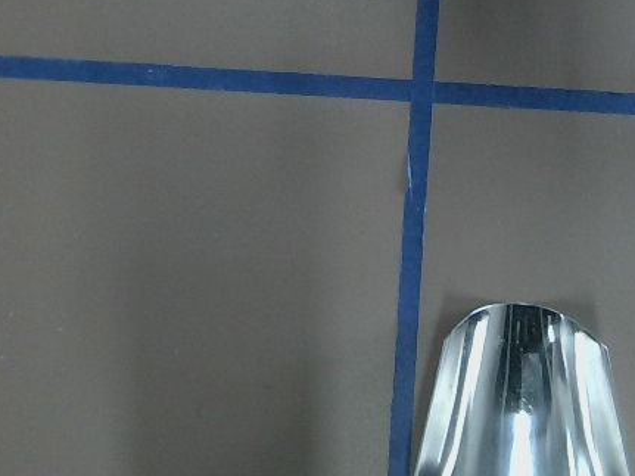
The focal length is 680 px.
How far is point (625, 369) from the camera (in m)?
0.31
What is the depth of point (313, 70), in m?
0.31
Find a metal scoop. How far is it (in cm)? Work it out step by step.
Position in the image: (526, 453)
Edge pixels: (423, 436), (622, 436)
Size in pixels = 622 - 423 = 199 px
Physical size: about 8.9 cm
Depth = focal length * physical size / size in pixels = 680 * 8.9 / 199 = 30.4 cm
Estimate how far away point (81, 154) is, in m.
0.31
